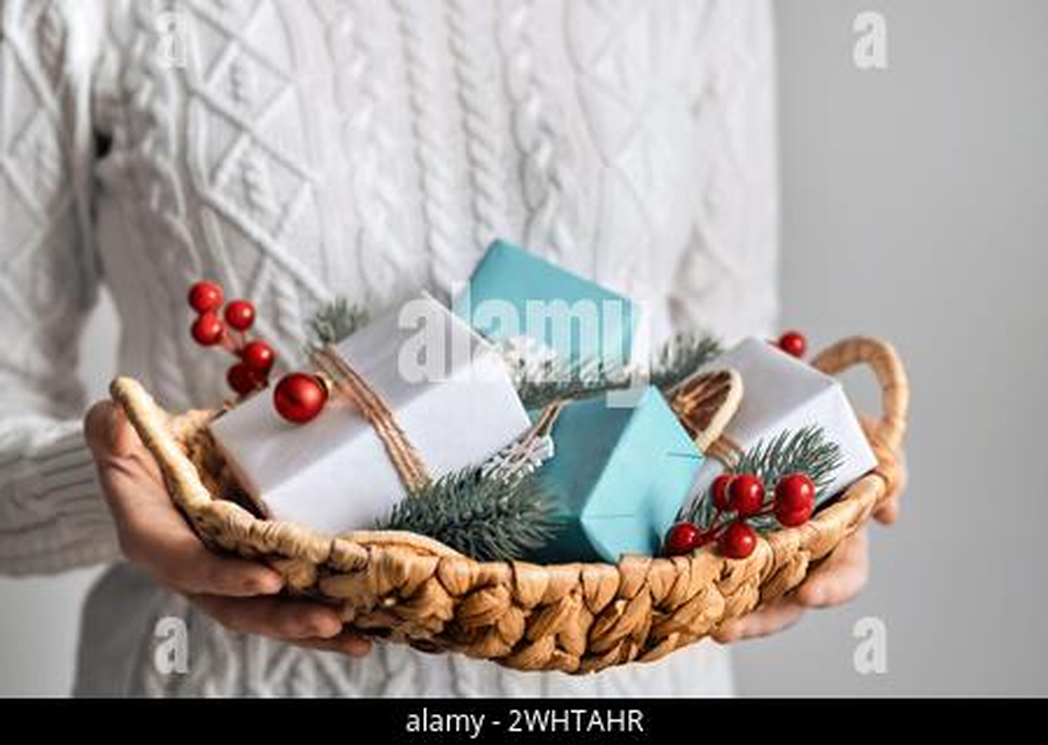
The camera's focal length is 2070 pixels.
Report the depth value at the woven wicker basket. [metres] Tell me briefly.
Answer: Maybe 0.971 meters.
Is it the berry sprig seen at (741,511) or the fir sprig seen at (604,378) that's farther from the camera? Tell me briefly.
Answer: the fir sprig
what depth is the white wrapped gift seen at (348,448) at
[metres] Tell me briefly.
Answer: Somewhere near 1.068 meters.
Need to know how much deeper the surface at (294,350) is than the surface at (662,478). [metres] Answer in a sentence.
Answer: It's 0.235 meters farther away.
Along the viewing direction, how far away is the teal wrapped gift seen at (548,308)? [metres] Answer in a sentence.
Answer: Its depth is about 1.217 meters.
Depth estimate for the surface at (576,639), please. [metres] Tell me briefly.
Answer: Estimated at 1.007 meters.
